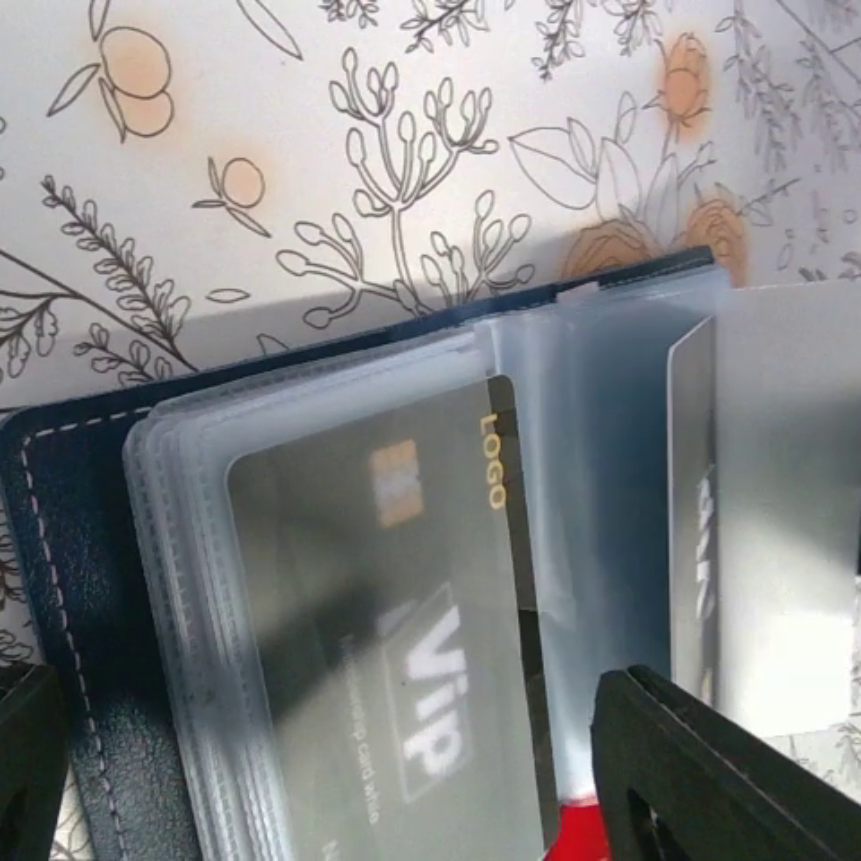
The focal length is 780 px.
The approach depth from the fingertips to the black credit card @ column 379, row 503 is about 0.020m.
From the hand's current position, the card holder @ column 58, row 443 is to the left.
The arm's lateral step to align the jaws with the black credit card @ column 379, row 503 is 0.006m to the right.
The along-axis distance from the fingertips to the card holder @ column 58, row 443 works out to 0.012m.
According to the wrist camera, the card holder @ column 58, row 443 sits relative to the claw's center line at 0.030m up.
